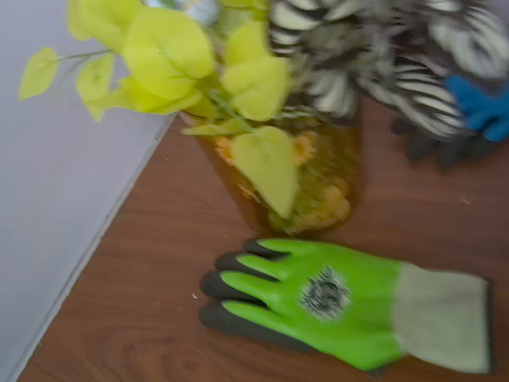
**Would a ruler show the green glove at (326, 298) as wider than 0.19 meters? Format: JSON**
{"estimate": false}

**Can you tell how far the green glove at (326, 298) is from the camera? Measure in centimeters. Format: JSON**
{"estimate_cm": 32.2}

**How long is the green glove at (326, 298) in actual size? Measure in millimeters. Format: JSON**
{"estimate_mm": 229}

